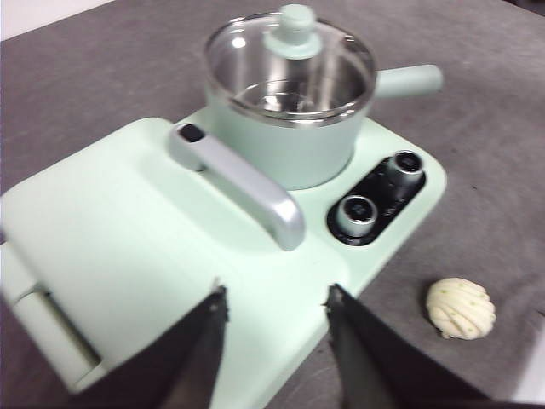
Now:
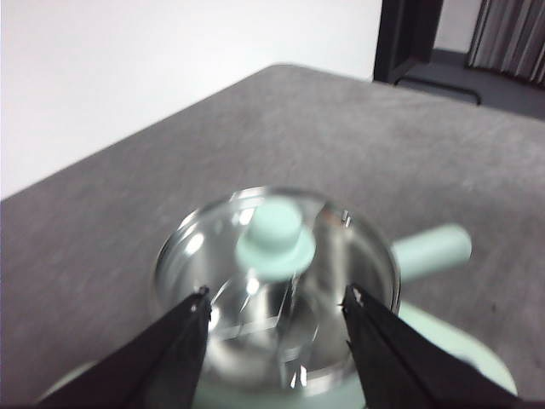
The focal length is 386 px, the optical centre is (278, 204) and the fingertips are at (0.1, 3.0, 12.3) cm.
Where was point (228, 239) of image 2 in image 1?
[261, 43]
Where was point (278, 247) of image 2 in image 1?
[295, 38]
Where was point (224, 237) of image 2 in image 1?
[258, 42]
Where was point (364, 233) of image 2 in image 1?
[361, 57]
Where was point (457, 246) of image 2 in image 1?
[430, 81]
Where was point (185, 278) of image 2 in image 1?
[228, 64]
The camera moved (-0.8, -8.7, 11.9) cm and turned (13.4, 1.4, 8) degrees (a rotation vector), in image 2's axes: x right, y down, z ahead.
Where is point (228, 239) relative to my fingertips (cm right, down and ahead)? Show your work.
In image 1: (261, 43)
Lens distortion: small
With the camera's turn undone = (261, 43) rotated by (-13.4, -1.4, -8) degrees = (238, 145)
Disparity in y = 145 − 239 = -94 px
Pixels from centre = 145 − 204 = -59 px
Depth = (focal length × move down − pixels from centre × move ahead) / disparity = (386 × (-8.7) − (-59) × 11.9) / (-94) = (-3358.2 − (-702.1)) / (-94) = -2656.1 / (-94) = 28.3 cm
Right of the camera = (x − centre x) × depth / focal length = (228 − 278) × 28.3 / 386 = -3.7 cm
Down from the camera = (y − centre y) × depth / focal length = (239 − 204) × 28.3 / 386 = 2.6 cm
From the fingertips = (right, down, depth) − fingertips = (-3.7, 2.6, 28.3) − (0.1, 3.0, 12.3) = (-3.8, -0.4, 16.0) cm
Would closing now pinch that exact spot? no
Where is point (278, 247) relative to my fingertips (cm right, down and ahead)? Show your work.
In image 1: (295, 38)
Lens distortion: small
With the camera's turn undone = (295, 38) rotated by (-13.4, -1.4, -8) degrees = (269, 137)
Disparity in y = 137 − 247 = -110 px
Pixels from centre = 137 − 204 = -67 px
Depth = (focal length × move down − pixels from centre × move ahead) / disparity = (386 × (-8.7) − (-67) × 11.9) / (-110) = (-3358.2 − (-797.3)) / (-110) = -2560.9 / (-110) = 23.3 cm
Right of the camera = (x − centre x) × depth / focal length = (278 − 278) × 23.3 / 386 = 0.0 cm
Down from the camera = (y − centre y) × depth / focal length = (247 − 204) × 23.3 / 386 = 2.6 cm
From the fingertips = (right, down, depth) − fingertips = (0.0, 2.6, 23.3) − (0.1, 3.0, 12.3) = (-0.1, -0.4, 11.0) cm
Would closing now pinch that exact spot? no
